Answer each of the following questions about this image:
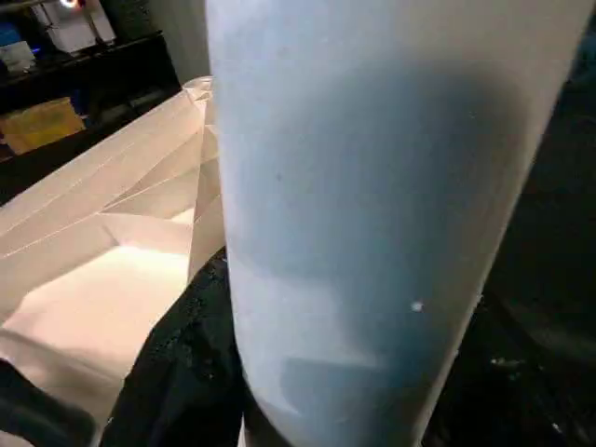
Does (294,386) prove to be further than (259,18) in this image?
Yes

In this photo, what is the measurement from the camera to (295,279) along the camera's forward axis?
53mm

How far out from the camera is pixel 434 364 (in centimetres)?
6.3

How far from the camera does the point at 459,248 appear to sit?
0.05 meters

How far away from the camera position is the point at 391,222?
4.7 centimetres

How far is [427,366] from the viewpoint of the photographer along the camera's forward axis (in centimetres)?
6.3

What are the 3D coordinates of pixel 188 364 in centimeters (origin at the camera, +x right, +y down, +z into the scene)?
(-1.9, 2.4, 6.2)

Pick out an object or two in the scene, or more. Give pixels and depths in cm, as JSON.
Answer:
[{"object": "leg", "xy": [373, 186], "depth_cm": 4.5}]

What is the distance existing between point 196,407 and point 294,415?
0.02 meters

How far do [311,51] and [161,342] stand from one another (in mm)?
53

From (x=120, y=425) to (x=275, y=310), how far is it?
0.03 meters

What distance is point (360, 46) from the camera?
38 millimetres

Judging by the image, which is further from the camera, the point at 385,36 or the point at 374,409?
the point at 374,409

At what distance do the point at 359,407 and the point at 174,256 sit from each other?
0.25m

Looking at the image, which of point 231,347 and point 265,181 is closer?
point 265,181

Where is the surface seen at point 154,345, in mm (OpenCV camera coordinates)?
(-25, 21, 64)

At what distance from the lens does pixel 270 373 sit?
64 mm

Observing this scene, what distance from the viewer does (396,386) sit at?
0.06m
